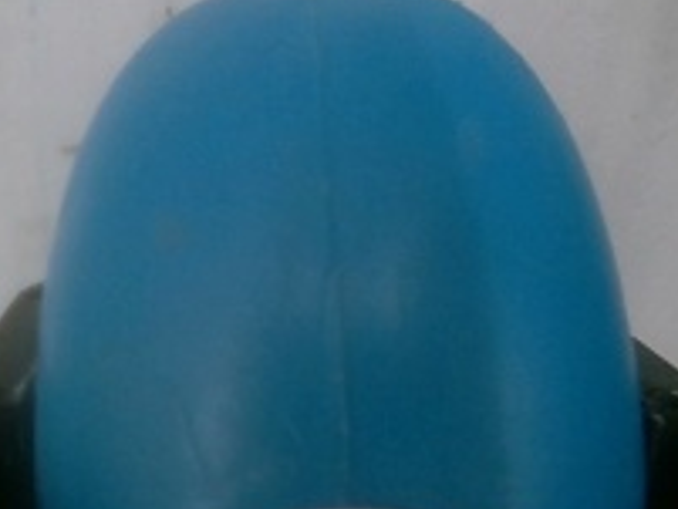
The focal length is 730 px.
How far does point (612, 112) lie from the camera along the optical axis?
215 millimetres

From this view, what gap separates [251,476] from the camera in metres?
0.064

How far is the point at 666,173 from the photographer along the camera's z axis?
221 mm

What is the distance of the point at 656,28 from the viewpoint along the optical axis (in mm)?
211

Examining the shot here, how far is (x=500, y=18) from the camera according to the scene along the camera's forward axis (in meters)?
0.207

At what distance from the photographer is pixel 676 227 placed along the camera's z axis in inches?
8.85

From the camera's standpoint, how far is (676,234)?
22.5 centimetres

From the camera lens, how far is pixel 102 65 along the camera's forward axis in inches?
7.89

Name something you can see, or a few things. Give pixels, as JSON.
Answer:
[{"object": "blue bottle", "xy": [332, 305]}]
